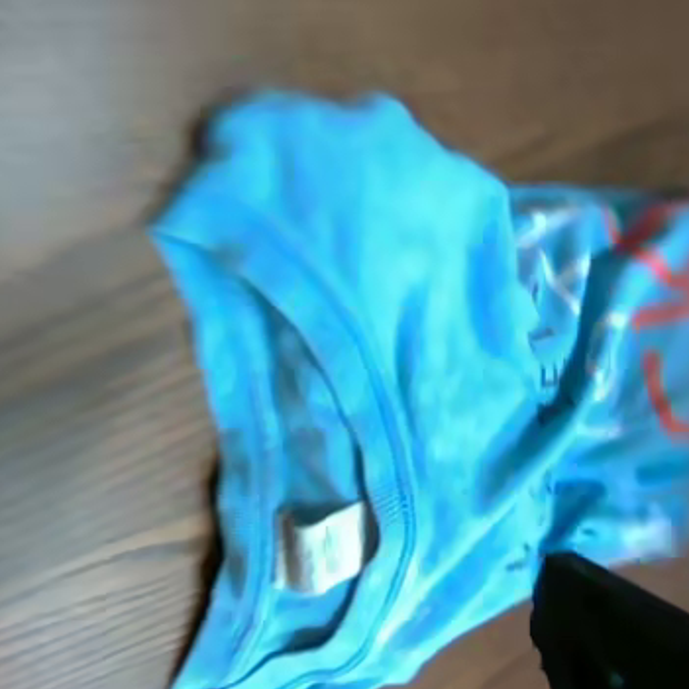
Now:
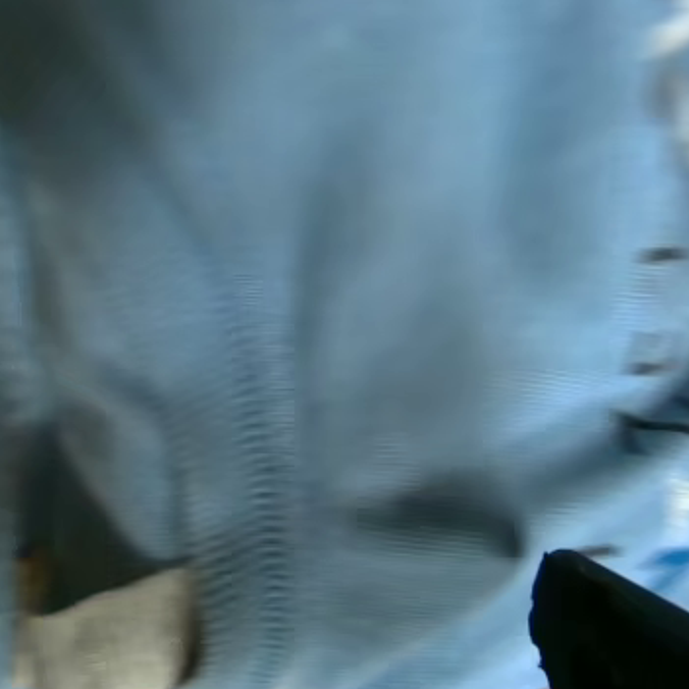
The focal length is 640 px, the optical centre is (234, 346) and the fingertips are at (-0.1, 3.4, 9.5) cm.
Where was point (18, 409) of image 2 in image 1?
[269, 440]
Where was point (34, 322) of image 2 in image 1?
[276, 395]
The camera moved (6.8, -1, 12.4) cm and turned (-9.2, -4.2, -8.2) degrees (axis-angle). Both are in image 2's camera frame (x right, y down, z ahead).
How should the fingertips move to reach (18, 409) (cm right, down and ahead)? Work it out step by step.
Same point in image 1: (269, 440)
Lens distortion: small
Without the rotation = (269, 440) rotated by (9.2, 4.2, 8.2) degrees = (309, 344)
Disparity in x = 309 - 18 = 291 px
Pixels from centre = 309 - 234 = 75 px
Depth = (focal length * move right - pixels from centre * move ahead) / disparity = (640 * 6.8 - 75 * 12.4) / 291 = (4352 - 930) / 291 = 3422 / 291 = 11.8 cm
Right of the camera = (x - centre x) * depth / focal length = (18 - 234) * 11.8 / 640 = -4.0 cm
Down from the camera = (y - centre y) * depth / focal length = (409 - 346) * 11.8 / 640 = 1.2 cm
Offset = (right, down, depth) - fingertips = (-4.0, 1.2, 11.8) - (-0.1, 3.4, 9.5) = (-3.9, -2.2, 2.3) cm
Between the fingers? no
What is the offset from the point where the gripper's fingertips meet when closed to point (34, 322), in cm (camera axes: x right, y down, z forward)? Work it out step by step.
Same point in image 1: (276, 395)
Lens distortion: small
Without the rotation = (276, 395) rotated by (9.2, 4.2, 8.2) degrees = (323, 301)
Disparity in x = 323 - 34 = 289 px
Pixels from centre = 323 - 234 = 89 px
Depth = (focal length * move right - pixels from centre * move ahead) / disparity = (640 * 6.8 - 89 * 12.4) / 289 = (4352 - 1103.6) / 289 = 3248.4 / 289 = 11.2 cm
Right of the camera = (x - centre x) * depth / focal length = (34 - 234) * 11.2 / 640 = -3.5 cm
Down from the camera = (y - centre y) * depth / focal length = (322 - 346) * 11.2 / 640 = -0.4 cm
Offset = (right, down, depth) - fingertips = (-3.5, -0.4, 11.2) - (-0.1, 3.4, 9.5) = (-3.4, -3.8, 1.7) cm
Between the fingers? no
